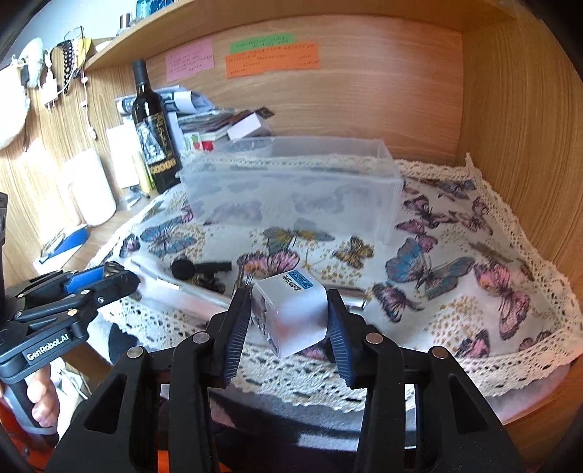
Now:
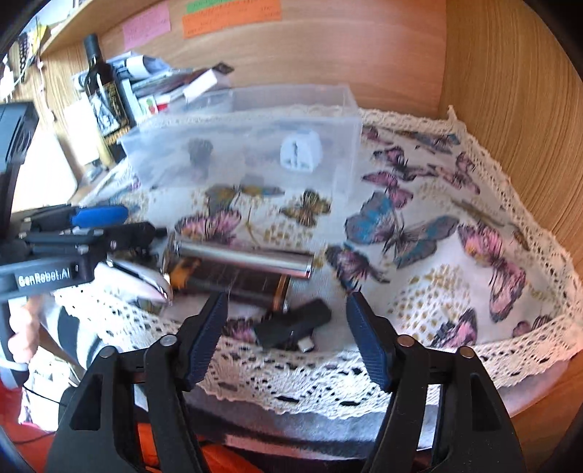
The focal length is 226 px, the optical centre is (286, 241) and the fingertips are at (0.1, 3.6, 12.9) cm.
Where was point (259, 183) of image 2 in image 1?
[312, 229]
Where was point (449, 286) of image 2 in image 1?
[467, 312]
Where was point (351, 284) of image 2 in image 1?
[393, 313]
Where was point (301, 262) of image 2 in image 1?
[358, 297]
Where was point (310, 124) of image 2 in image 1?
[349, 175]
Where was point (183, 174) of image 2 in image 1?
[236, 212]
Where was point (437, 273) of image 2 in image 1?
[458, 302]
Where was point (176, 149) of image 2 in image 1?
[226, 188]
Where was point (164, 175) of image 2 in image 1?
[217, 212]
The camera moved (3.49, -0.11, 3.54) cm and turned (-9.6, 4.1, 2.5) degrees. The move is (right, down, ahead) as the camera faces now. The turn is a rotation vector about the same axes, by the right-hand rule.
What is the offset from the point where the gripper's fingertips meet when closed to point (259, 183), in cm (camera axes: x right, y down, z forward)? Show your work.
In image 1: (312, 229)
Lens distortion: small
Without the rotation = (312, 229) rotated by (9.6, -4.1, -2.5) degrees = (295, 190)
Parallax in x = 295 - 259 = 36 px
Pixels from centre = 295 - 286 = 9 px
Depth = (focal length · move right - pixels from centre · move ahead) / parallax = (226 · 3.49 - 9 · 3.54) / 36 = (788.74 - 31.86) / 36 = 756.88 / 36 = 21.0 cm
Right of the camera ≈ -2.6 cm
Down from the camera ≈ -5.6 cm
From the fingertips = (right, down, depth) - fingertips = (-2.6, -5.6, 21.0) - (0.1, 3.6, 12.9) = (-2.7, -9.2, 8.1) cm
Is that point where the fingertips would close? no
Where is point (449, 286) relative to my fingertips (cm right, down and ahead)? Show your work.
In image 1: (467, 312)
Lens distortion: too large to triangulate
Depth by eye ≈ 11.0 cm
Right of the camera ≈ 10.0 cm
Down from the camera ≈ 2.8 cm
From the fingertips = (right, down, depth) - fingertips = (10.0, 2.8, 11.0) - (0.1, 3.6, 12.9) = (9.9, -0.8, -1.9) cm
Is that point where the fingertips would close? no
